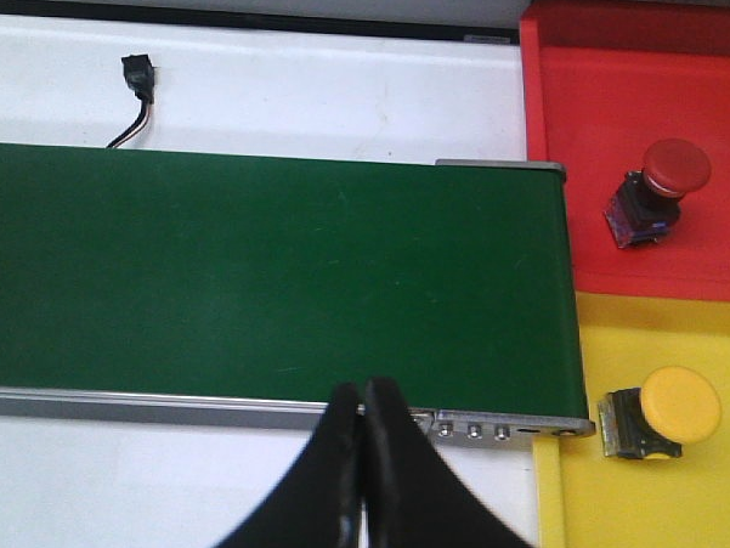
* **the yellow button located at (x=663, y=413) depth estimate (centimetres):** 29.4
* **the red tray located at (x=583, y=109) depth estimate (centimetres):** 47.1
* **the red button located at (x=656, y=188) depth estimate (centimetres):** 36.0
* **pixel (x=603, y=58) depth estimate (centimetres):** 49.1
* **the yellow tray located at (x=656, y=512) depth estimate (centimetres):** 34.5
* **pixel (x=378, y=204) depth estimate (centimetres):** 34.9
